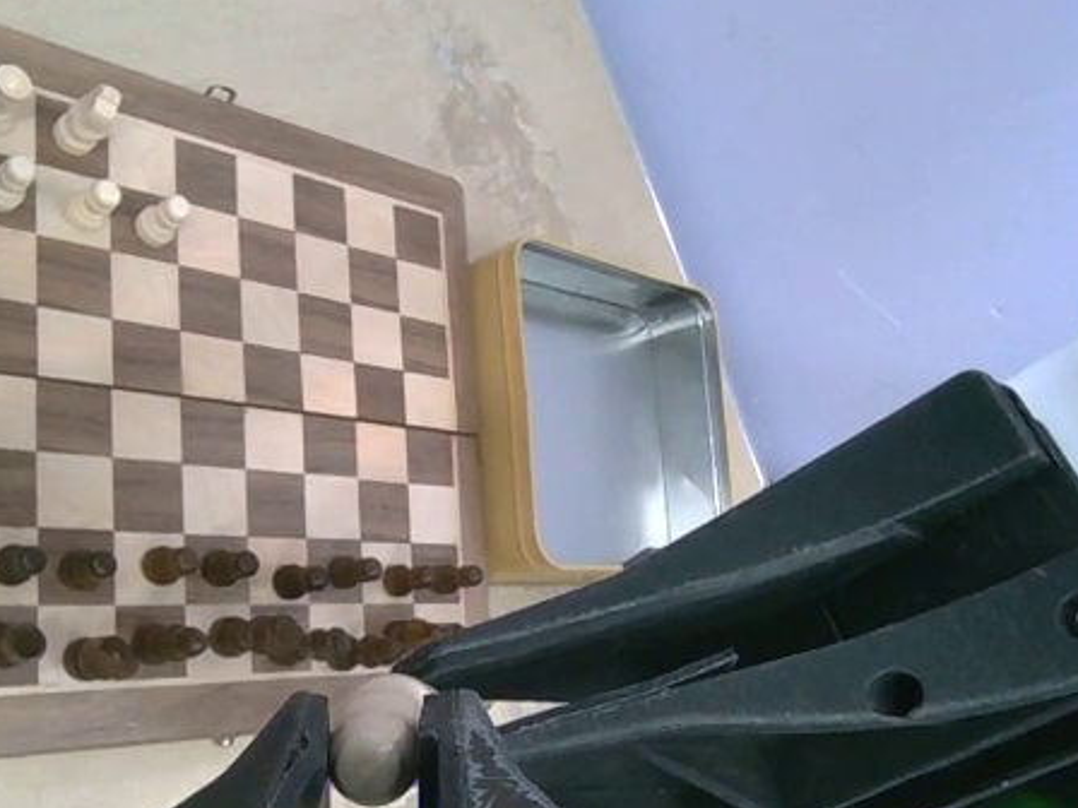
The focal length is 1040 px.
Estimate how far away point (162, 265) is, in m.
0.442
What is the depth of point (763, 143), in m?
0.717
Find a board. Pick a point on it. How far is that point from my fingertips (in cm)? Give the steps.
Where the fingertips would meet: at (391, 714), depth ≈ 14.8 cm
Board: at (200, 395), depth ≈ 44.7 cm
Ahead = object depth − fingertip depth = 44.7 − 14.8 = 29.9 cm
Right of the fingertips ≈ -9.8 cm
Down from the fingertips ≈ -8.7 cm
Distance = √(ahead² + right² + down²) = √(29.9² + (-9.8)² + (-8.7)²) = 32.6 cm
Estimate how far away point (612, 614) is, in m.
0.185
